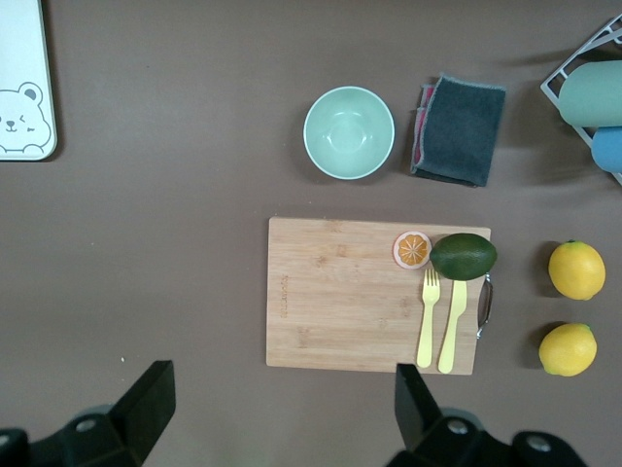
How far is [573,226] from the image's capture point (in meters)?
0.564

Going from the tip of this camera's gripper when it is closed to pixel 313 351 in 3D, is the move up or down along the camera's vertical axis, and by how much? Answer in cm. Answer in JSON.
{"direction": "down", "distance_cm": 12.4}

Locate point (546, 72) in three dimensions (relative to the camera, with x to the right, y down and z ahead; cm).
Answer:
(33.2, -23.1, 53.0)

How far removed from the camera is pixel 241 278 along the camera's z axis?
0.590m

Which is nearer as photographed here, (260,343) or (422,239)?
(422,239)

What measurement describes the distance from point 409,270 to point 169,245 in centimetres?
37.1

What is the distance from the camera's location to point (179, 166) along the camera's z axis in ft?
1.851

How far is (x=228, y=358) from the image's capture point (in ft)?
2.011

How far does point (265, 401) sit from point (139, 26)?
23.85 inches

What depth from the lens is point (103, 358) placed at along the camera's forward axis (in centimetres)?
61.8

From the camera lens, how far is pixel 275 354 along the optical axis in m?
0.595

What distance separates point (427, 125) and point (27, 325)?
2.295 feet

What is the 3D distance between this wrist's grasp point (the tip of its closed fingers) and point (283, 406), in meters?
0.515

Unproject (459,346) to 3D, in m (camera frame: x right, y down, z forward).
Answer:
(0.228, 0.174, 0.584)

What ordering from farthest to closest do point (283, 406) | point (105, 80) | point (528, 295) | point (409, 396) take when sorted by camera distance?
1. point (283, 406)
2. point (528, 295)
3. point (105, 80)
4. point (409, 396)

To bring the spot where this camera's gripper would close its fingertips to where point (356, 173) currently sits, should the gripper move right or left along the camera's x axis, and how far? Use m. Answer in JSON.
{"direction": "right", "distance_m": 0.070}

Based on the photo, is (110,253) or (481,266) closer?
(481,266)

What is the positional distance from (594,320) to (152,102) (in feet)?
2.482

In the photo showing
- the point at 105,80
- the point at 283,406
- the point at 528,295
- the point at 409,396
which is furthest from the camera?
the point at 283,406

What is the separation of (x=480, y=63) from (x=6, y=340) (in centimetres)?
85.6

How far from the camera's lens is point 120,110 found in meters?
0.552

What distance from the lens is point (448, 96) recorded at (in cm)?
52.3

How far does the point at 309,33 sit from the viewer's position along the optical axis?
1.733ft

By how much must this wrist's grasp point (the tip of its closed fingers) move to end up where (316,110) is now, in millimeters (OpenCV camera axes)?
(15, -227, 339)

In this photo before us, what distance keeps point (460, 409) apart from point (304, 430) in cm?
26.1

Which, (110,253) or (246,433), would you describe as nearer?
(110,253)

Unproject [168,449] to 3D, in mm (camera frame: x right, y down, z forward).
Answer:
(-250, 370, 645)
